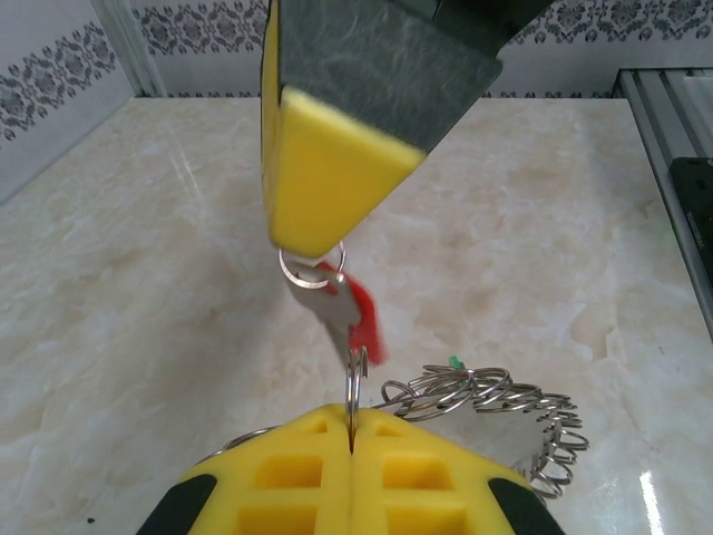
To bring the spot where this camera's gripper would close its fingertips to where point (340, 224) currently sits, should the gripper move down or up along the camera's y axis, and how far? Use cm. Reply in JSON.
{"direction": "up", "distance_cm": 4.6}

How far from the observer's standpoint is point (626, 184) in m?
0.406

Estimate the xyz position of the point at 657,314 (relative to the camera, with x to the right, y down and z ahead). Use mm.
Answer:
(218, 31, 306)

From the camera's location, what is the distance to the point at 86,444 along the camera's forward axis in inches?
11.49

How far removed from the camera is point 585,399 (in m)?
0.271

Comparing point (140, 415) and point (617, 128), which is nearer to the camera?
point (140, 415)

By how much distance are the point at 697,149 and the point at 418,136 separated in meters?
0.476

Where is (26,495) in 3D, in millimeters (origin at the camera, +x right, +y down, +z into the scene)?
(-203, 141, 273)

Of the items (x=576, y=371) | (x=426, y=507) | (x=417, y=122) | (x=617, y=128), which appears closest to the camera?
(x=426, y=507)

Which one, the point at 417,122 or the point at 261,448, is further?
the point at 417,122

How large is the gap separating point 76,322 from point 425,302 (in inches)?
11.57

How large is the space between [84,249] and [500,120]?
0.477m

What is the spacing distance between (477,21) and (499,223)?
0.305 meters

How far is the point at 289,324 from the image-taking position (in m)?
0.342

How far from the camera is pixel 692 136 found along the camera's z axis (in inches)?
17.52

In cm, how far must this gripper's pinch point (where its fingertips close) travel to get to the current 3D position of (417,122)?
6.9

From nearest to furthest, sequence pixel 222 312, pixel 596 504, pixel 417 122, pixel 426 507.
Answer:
pixel 426 507 → pixel 417 122 → pixel 596 504 → pixel 222 312

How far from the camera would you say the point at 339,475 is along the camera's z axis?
0.211ft

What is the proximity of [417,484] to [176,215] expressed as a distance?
0.443 metres

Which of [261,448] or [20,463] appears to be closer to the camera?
[261,448]

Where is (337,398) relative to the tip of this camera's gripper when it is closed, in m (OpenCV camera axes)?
(-0.009, 0.051, 0.200)

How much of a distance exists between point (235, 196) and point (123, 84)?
1.400 feet

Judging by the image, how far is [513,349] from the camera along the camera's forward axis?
302mm

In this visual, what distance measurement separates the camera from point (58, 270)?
1.384ft

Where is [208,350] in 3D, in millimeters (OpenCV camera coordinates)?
(-107, 60, 334)

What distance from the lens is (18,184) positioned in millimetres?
559

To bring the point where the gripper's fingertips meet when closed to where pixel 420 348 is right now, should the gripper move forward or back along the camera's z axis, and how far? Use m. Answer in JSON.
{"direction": "forward", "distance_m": 0.218}
